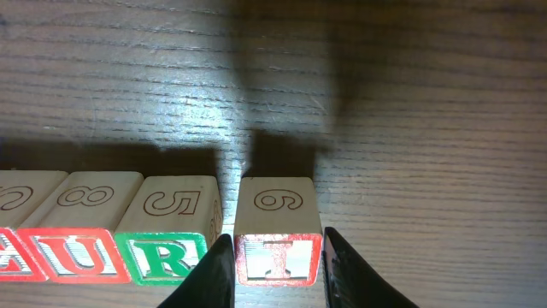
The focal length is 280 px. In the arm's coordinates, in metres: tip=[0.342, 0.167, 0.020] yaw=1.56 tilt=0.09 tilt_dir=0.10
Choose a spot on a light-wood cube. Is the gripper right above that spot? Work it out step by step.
Light-wood cube: pixel (278, 236)
Spot straight below the gripper: (270, 254)
Error right in the picture ≈ 0.002 m
Error up in the picture ≈ 0.008 m
Picture right, in the arm's axes = (cos(yaw), sin(yaw)) = (cos(1.56), sin(1.56)) = (0.011, 1.000)
Picture up, in the arm's axes = (-sin(yaw), cos(yaw)) = (-1.000, 0.011)
Move = error right × picture right + error up × picture up = 0.002 × (0.011, 1.000) + 0.008 × (-1.000, 0.011) = (-0.008, 0.002) m
New position = tip + move = (0.342, 0.167) + (-0.008, 0.002) = (0.334, 0.169) m
Length of the move = √((-0.008)² + 0.002²) = 0.008 m
Lined up (within 0.02 m)? 0.008 < 0.02, so yes
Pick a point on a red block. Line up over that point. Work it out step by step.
Red block: pixel (79, 257)
Spot straight below the gripper: (270, 254)
Error right in the picture ≈ -0.067 m
Error up in the picture ≈ -0.002 m
Picture right, in the arm's axes = (cos(yaw), sin(yaw)) = (cos(1.56), sin(1.56)) = (0.011, 1.000)
Picture up, in the arm's axes = (-sin(yaw), cos(yaw)) = (-1.000, 0.011)
Move = error right × picture right + error up × picture up = -0.067 × (0.011, 1.000) + (-0.002) × (-1.000, 0.011) = (0.001, -0.067) m
New position = tip + move = (0.342, 0.167) + (0.001, -0.067) = (0.343, 0.100) m
Length of the move = √(0.001² + (-0.067)²) = 0.067 m
Already lined up (within 0.02 m)? 0.067 ≥ 0.02, so no
